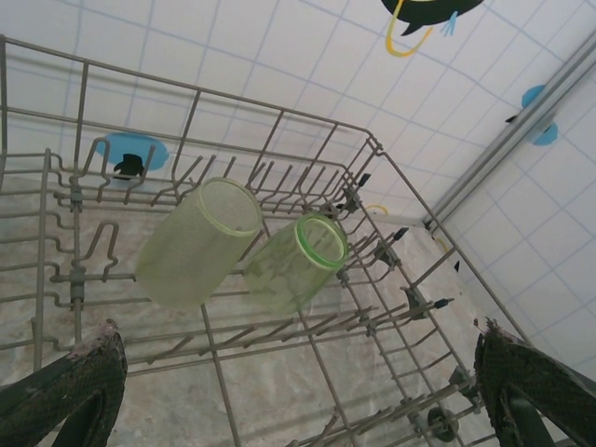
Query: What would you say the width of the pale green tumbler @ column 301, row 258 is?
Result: approx. 0.071m
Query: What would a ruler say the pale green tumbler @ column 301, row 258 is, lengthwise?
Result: approx. 0.114m
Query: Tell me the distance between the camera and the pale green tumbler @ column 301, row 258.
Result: approx. 0.341m
